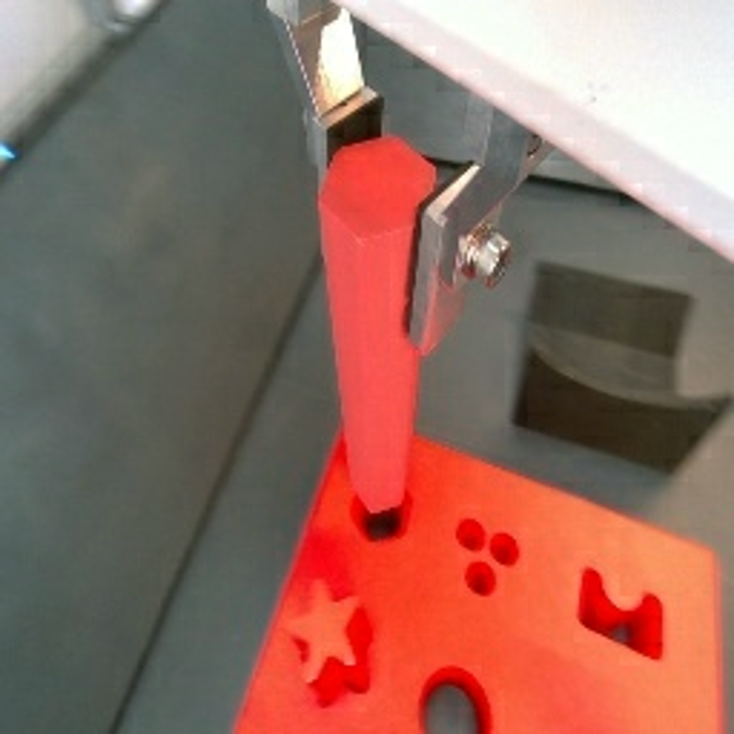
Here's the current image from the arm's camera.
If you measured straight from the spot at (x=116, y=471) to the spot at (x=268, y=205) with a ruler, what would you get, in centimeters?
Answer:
21.9 cm
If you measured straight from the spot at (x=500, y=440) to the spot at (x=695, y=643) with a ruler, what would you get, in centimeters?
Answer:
15.1 cm
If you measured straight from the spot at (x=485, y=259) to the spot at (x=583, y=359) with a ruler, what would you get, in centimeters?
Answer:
30.1 cm
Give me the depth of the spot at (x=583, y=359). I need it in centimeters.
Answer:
36.8 cm
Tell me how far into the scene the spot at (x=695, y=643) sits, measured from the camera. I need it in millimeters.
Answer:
236 mm
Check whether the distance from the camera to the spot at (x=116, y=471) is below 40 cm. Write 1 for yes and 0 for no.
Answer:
1
